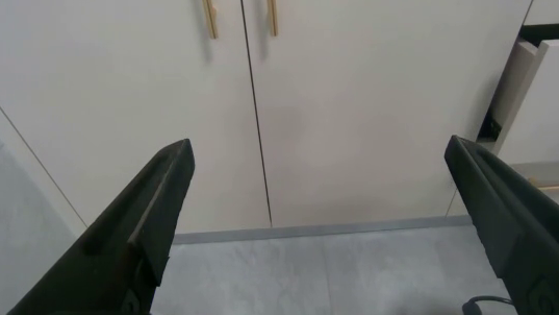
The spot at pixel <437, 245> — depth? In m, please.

0.815 meters.

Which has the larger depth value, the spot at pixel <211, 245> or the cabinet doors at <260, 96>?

The spot at pixel <211, 245>.

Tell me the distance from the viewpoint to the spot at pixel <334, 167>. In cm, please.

67.7 centimeters.

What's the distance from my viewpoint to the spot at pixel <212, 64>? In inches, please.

20.6 inches.

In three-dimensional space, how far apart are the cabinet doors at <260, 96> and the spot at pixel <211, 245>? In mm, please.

459 millimeters.

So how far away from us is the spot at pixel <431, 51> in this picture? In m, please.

0.512 meters.

